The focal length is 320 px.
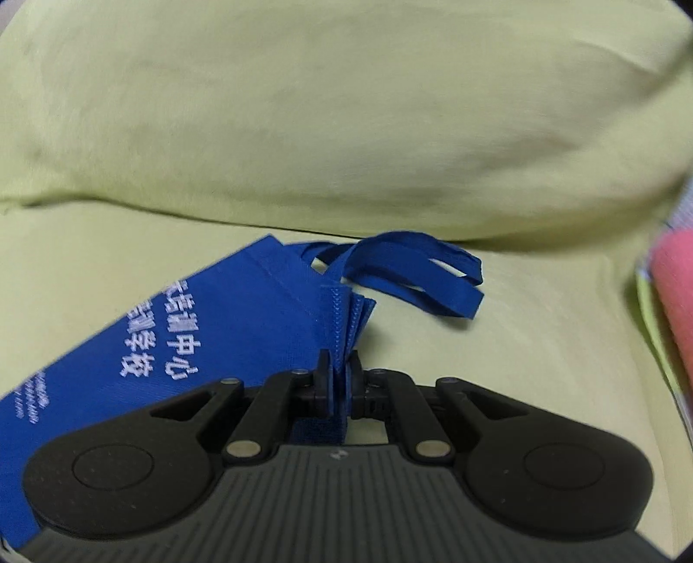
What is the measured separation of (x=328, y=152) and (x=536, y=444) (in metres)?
0.26

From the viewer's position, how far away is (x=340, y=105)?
236 millimetres

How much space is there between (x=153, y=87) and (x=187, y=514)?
36.0 cm

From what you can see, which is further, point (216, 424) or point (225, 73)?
point (225, 73)

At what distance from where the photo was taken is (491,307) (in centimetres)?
24.9

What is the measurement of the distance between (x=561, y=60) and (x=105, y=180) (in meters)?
0.52

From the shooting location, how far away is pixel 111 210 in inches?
14.50

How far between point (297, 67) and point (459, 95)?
0.432 feet

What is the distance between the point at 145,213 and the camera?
35.9cm

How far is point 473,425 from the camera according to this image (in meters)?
0.06

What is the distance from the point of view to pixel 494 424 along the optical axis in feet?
0.20

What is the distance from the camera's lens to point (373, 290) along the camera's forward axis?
252 mm

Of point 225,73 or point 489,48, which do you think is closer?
point 489,48

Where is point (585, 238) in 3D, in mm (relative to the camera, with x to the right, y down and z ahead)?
(262, -45, 273)

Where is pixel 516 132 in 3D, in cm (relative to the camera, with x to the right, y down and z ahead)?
(14.2, -12.0, 21.4)

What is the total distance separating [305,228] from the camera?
320 mm

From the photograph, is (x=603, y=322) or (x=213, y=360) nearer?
(x=213, y=360)

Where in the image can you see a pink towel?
(675,303)
